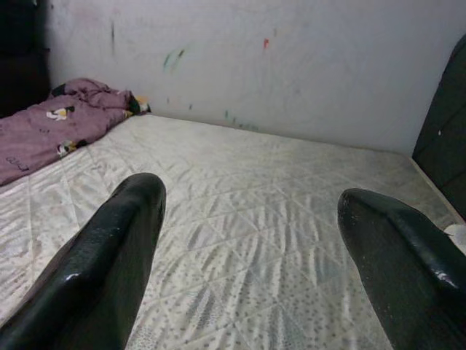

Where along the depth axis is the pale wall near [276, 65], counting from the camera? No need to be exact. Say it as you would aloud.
one hundred twenty-four centimetres
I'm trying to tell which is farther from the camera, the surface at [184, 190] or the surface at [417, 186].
the surface at [417, 186]
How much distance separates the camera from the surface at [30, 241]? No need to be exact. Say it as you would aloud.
sixty-three centimetres
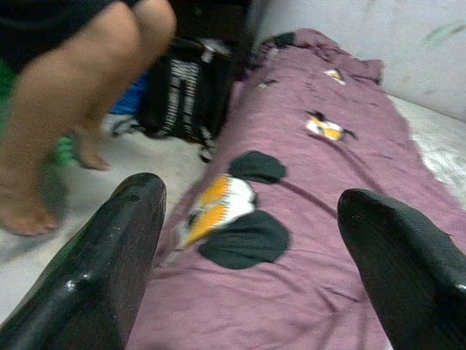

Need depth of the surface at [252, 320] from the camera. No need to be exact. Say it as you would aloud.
twenty-three centimetres
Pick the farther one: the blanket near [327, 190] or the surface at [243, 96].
the surface at [243, 96]
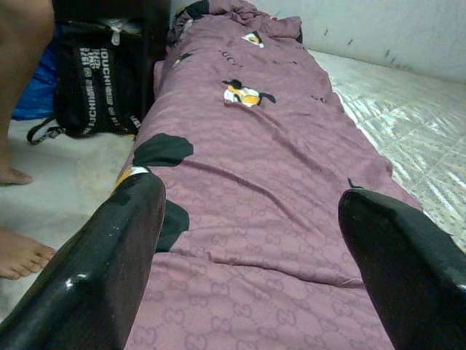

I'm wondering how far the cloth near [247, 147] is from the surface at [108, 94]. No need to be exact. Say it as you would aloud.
seventy-five centimetres
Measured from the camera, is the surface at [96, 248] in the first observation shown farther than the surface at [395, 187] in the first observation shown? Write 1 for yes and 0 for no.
0
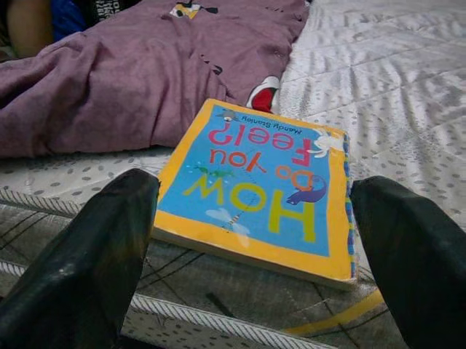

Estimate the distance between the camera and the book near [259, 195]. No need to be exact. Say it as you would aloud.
twenty-five centimetres
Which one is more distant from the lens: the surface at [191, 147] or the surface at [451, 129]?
the surface at [451, 129]
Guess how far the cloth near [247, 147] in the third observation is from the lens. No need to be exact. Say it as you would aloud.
forty-seven centimetres
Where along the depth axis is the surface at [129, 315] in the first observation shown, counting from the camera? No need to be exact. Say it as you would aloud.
seven centimetres
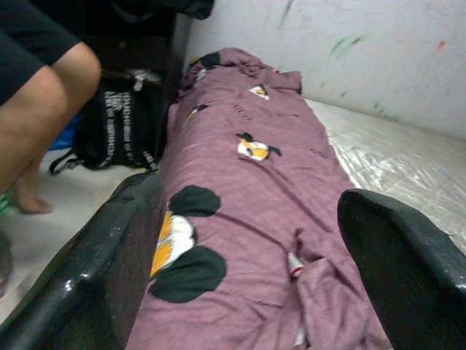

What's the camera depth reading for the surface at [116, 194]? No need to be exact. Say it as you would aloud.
eight centimetres
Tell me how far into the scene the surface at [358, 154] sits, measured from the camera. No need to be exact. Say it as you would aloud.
ninety-seven centimetres
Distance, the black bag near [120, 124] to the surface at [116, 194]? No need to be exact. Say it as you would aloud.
one hundred twelve centimetres
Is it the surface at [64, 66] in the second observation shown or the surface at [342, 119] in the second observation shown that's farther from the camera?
the surface at [342, 119] in the second observation shown
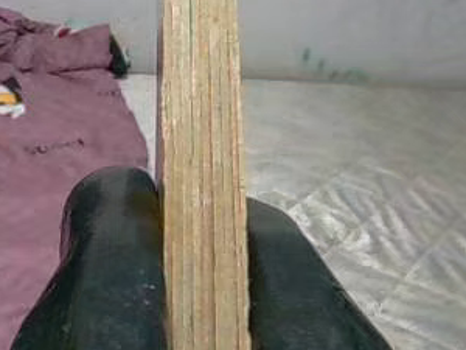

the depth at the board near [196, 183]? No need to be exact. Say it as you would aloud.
seven centimetres
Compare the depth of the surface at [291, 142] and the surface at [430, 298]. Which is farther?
the surface at [291, 142]
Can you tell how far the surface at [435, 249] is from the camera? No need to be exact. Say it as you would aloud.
eighty-eight centimetres
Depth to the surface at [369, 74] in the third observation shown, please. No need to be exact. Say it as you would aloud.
one hundred thirteen centimetres
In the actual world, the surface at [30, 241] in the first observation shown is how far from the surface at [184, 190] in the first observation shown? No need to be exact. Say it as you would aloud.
thirty-eight centimetres
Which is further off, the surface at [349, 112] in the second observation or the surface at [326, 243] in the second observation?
the surface at [349, 112] in the second observation
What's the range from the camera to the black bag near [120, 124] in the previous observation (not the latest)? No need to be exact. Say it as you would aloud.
one hundred eleven centimetres
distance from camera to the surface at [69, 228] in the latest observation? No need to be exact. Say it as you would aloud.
eight centimetres
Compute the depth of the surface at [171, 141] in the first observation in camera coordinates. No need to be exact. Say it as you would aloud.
one hundred seventeen centimetres
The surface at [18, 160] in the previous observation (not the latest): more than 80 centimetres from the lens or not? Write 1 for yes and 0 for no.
0
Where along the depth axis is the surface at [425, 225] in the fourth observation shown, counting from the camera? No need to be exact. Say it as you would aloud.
seven centimetres
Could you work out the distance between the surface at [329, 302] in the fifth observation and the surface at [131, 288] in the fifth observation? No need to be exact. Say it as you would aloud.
thirty centimetres
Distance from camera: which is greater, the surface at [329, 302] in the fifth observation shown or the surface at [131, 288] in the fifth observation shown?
the surface at [329, 302] in the fifth observation shown
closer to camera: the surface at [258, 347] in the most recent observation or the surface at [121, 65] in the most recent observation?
the surface at [258, 347] in the most recent observation
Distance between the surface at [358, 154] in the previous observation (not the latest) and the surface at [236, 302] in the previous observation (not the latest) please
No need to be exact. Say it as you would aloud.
seventy-seven centimetres
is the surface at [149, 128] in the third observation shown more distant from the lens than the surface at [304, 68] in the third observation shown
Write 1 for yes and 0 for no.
0
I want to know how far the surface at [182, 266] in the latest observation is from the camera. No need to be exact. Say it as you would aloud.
seven centimetres
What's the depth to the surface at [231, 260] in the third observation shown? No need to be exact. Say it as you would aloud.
twenty-eight centimetres
